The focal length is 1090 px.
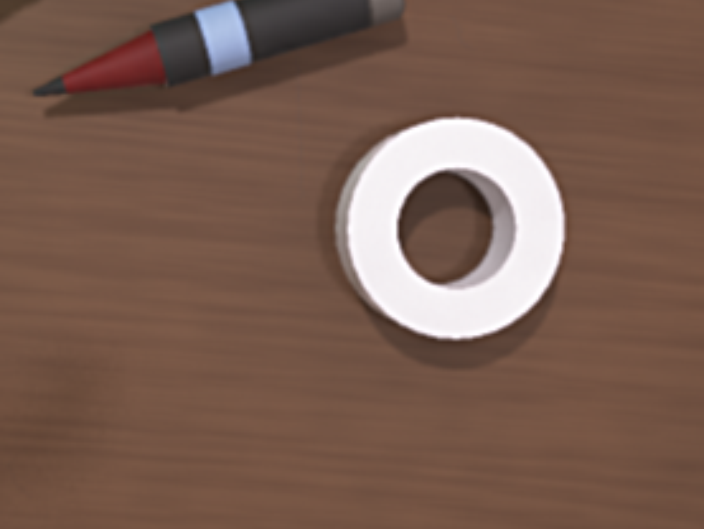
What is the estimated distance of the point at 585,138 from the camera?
1.035 feet

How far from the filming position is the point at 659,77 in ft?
1.046

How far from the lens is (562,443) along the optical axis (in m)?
0.318

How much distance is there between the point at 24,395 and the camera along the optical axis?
0.950 feet

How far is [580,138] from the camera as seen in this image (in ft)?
1.034

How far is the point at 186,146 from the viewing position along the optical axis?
295 mm

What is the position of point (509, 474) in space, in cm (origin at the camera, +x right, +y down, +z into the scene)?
(4.4, 5.9, 31.6)

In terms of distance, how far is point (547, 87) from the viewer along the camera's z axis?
31.3cm

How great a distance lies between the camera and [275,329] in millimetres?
302

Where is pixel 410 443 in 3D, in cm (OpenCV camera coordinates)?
(1.6, 5.0, 31.0)
